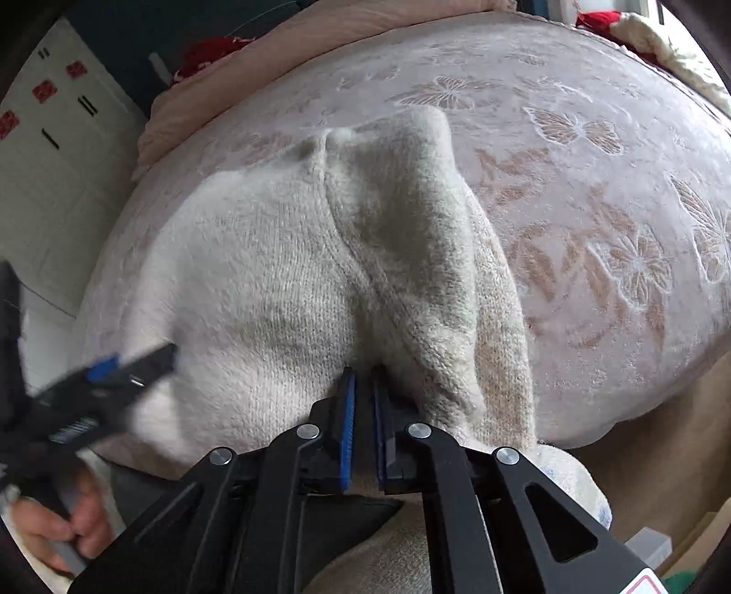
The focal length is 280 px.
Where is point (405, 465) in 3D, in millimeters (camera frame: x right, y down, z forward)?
(10, 42, 68)

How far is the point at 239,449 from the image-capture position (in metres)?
0.105

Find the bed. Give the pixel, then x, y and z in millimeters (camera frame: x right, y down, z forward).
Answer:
[594, 183], at (180, -99, 157)

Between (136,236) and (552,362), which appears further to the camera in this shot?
(136,236)

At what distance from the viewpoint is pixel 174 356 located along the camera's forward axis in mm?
134

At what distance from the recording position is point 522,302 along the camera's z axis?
0.477 ft

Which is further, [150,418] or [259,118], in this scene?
[259,118]

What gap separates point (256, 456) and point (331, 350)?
0.055 meters

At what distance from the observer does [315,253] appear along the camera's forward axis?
134 mm

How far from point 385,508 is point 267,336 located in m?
0.108

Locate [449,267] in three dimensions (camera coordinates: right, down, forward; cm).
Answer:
(3.0, -1.5, 10.2)

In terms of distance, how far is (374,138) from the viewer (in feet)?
0.502

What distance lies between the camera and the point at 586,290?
13.3 centimetres

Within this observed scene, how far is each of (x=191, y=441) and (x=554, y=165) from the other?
31.2cm

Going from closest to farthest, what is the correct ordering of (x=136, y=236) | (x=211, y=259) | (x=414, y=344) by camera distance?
1. (x=414, y=344)
2. (x=211, y=259)
3. (x=136, y=236)

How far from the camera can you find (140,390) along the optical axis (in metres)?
0.119

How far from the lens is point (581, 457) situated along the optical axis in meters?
0.101

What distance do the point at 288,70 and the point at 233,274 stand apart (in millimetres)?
931
